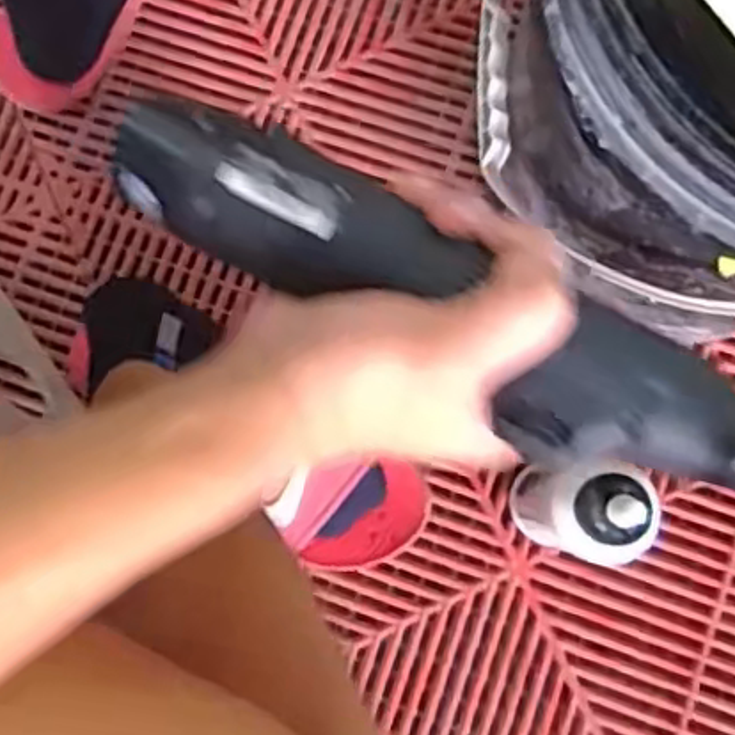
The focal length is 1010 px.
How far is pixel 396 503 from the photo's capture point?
0.715 metres

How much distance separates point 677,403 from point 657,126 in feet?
0.474

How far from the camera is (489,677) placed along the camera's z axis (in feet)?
2.372

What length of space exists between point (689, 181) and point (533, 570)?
0.377m

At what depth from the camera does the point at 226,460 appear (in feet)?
1.032

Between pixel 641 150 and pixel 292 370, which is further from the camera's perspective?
pixel 641 150

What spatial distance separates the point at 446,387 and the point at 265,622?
0.147m

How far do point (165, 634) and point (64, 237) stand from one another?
1.462 feet

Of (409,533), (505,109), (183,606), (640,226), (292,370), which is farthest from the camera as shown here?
(409,533)

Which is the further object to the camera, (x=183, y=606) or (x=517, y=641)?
(x=517, y=641)

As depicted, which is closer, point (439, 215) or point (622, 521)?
point (439, 215)

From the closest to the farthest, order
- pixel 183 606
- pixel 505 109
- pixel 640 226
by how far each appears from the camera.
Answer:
1. pixel 183 606
2. pixel 640 226
3. pixel 505 109

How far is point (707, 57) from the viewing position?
36.7cm

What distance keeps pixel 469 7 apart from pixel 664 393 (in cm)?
53.7

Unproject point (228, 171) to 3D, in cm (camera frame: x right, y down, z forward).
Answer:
(-4.7, -6.7, 34.1)

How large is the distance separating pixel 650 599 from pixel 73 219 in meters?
0.505

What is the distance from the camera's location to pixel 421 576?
73.0 cm

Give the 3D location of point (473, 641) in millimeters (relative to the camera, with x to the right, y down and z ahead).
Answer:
(73, 192, 725)

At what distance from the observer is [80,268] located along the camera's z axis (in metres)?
0.752

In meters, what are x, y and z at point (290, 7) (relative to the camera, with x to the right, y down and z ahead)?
(-0.061, -0.283, 0.785)

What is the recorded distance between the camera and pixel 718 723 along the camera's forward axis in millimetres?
721

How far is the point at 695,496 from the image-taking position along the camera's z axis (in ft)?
2.415

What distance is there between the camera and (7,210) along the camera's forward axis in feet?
2.502
